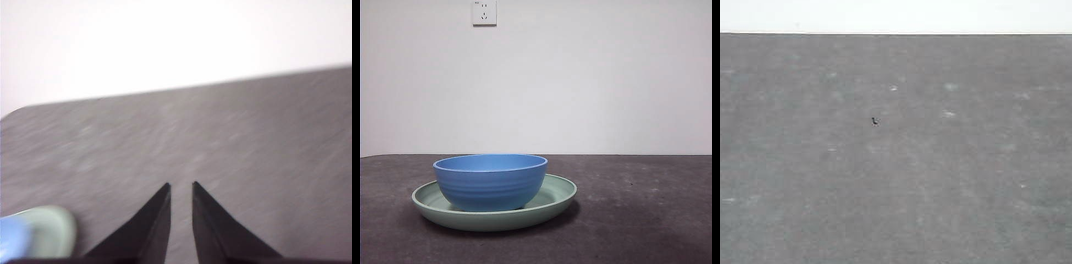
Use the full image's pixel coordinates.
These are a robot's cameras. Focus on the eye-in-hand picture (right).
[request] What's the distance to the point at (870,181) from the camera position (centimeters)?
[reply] 38.7
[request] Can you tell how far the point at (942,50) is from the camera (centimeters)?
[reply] 68.0
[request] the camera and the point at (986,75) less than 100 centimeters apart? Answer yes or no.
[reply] yes
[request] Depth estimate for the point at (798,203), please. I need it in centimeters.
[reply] 35.6
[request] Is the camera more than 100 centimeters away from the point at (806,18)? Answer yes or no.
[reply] no
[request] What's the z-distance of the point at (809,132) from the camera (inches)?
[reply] 18.0
